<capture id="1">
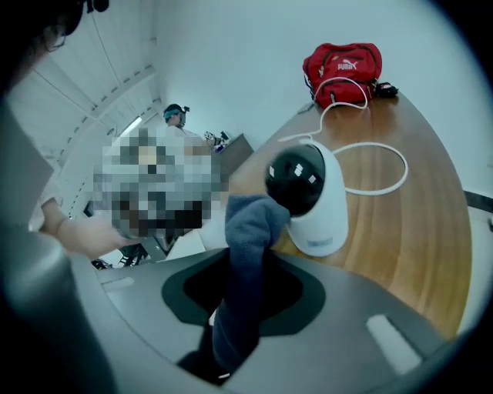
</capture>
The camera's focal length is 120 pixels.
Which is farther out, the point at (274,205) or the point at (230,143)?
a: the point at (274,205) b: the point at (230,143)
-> b: the point at (230,143)
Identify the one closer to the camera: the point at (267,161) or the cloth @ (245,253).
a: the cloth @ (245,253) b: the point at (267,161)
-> a: the cloth @ (245,253)
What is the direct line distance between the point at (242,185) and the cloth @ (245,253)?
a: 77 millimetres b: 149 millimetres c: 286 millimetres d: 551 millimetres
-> c: 286 millimetres
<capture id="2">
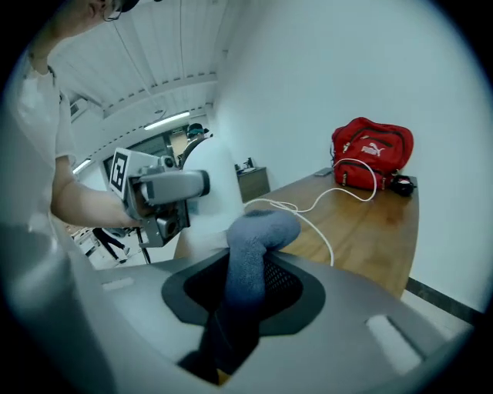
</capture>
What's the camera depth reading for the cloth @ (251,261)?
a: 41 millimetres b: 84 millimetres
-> b: 84 millimetres
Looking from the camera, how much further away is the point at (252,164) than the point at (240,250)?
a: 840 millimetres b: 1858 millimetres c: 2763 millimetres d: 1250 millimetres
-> b: 1858 millimetres
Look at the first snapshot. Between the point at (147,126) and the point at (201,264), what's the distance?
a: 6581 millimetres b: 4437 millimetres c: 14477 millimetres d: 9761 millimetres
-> b: 4437 millimetres
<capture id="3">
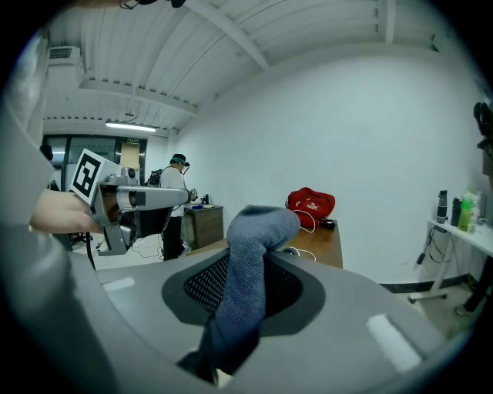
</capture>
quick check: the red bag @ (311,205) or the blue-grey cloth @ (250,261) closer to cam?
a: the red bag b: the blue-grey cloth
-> b: the blue-grey cloth
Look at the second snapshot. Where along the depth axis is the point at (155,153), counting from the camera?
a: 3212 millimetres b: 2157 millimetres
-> a: 3212 millimetres
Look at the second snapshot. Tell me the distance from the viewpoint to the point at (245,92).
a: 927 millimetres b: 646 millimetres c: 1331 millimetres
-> c: 1331 millimetres
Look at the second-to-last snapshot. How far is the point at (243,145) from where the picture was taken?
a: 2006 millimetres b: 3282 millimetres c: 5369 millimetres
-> a: 2006 millimetres
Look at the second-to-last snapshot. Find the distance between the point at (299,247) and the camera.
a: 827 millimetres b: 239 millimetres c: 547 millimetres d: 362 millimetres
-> b: 239 millimetres
